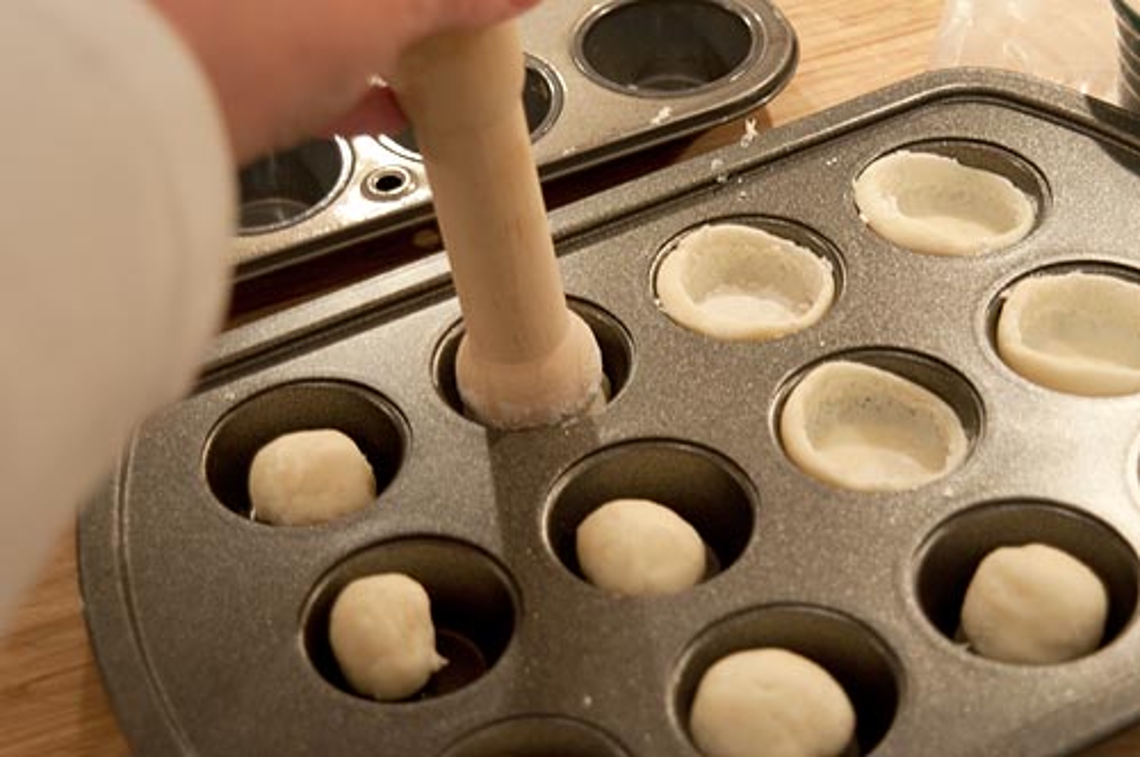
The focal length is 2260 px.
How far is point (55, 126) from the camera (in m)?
0.363
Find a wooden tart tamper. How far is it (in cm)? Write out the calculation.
Location: (495, 231)
Endpoints: (450, 35), (541, 422)
Apparent span = sqrt((541 - 450)**2 + (422 - 35)**2) = 398 px
Physical span ~ 9.0 cm
Depth = focal length * physical span / apparent span = 2260 * 9.0 / 398 = 51.1 cm
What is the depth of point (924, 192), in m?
0.606
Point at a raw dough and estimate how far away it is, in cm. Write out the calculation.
Location: (869, 429)
Endpoints: (785, 411), (965, 450)
Apparent span = sqrt((965 - 785)**2 + (450 - 411)**2) = 184 px
Physical span ~ 4.5 cm
Depth = focal length * physical span / apparent span = 2260 * 4.5 / 184 = 55.3 cm
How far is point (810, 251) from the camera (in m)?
0.584
